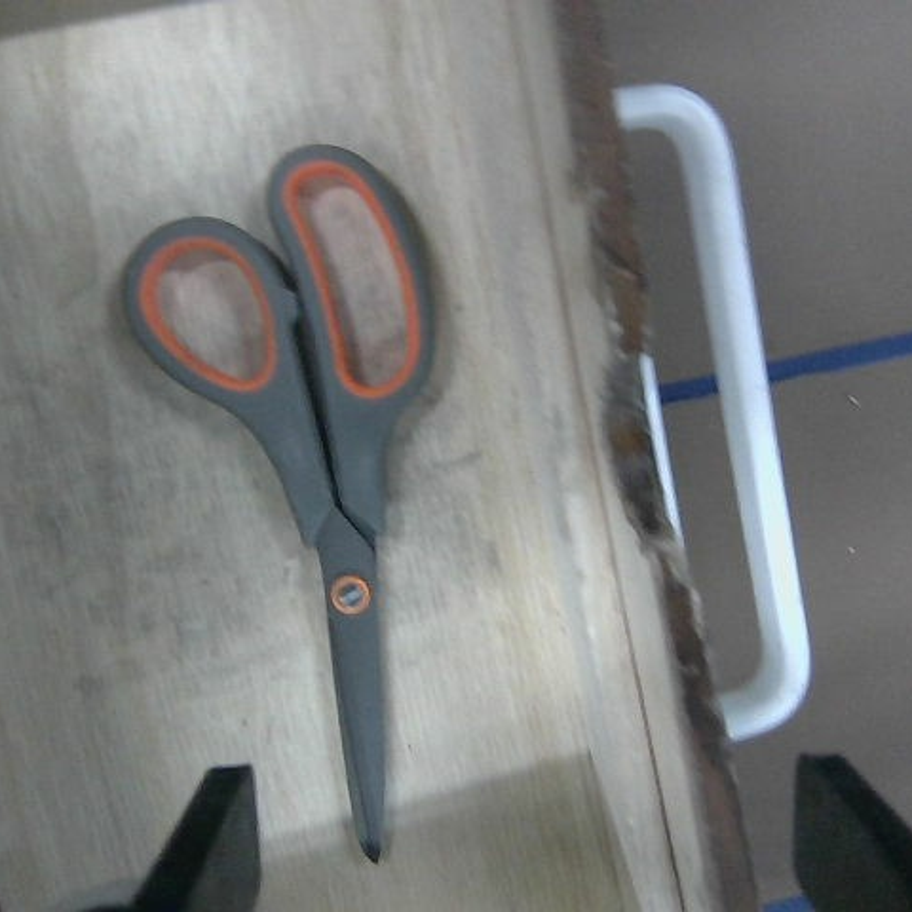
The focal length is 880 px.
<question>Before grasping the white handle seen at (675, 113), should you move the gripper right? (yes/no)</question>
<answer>Yes.</answer>
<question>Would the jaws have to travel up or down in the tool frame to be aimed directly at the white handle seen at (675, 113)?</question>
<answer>Up.</answer>
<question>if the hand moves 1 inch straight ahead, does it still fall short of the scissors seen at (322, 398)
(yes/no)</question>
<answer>Yes.</answer>
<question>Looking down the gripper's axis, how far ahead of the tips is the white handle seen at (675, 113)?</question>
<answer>0.061 metres.</answer>
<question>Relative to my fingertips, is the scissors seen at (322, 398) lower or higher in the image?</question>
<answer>Higher.</answer>
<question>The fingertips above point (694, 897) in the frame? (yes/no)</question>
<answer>Yes.</answer>
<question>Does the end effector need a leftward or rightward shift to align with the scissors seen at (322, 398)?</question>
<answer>Left.</answer>
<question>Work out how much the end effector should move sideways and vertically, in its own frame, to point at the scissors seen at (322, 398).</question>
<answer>Left 0.048 metres and up 0.066 metres.</answer>
